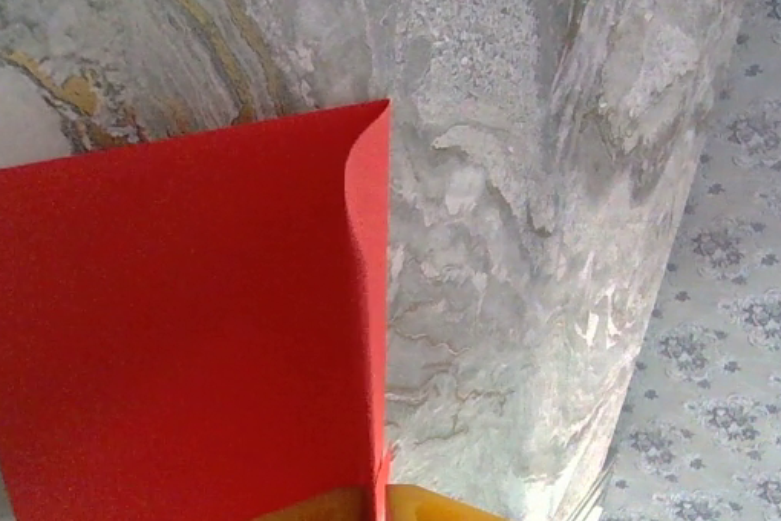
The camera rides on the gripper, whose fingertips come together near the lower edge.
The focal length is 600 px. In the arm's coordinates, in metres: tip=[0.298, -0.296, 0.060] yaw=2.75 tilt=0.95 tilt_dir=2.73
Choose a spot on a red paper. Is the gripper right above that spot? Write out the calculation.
Red paper: at (170, 302)
Spot straight below the gripper: (223, 434)
Offset right in the picture ≈ -0.004 m
Offset up in the picture ≈ 0.029 m
Picture right, in the arm's axes = (cos(yaw), sin(yaw)) = (cos(2.75), sin(2.75)) = (-0.924, 0.382)
Picture up, in the arm's axes = (-sin(yaw), cos(yaw)) = (-0.382, -0.924)
Move = offset right * picture right + offset up * picture up = -0.004 * (-0.924, 0.382) + 0.029 * (-0.382, -0.924) = (-0.007, -0.028) m
Target = tip + move = (0.298, -0.296) + (-0.007, -0.028) = (0.291, -0.324) m
Distance to move = sqrt((-0.007)^2 + (-0.028)^2) = 0.029 m
Lined up (within 0.02 m)? 0.029 >= 0.02, so no
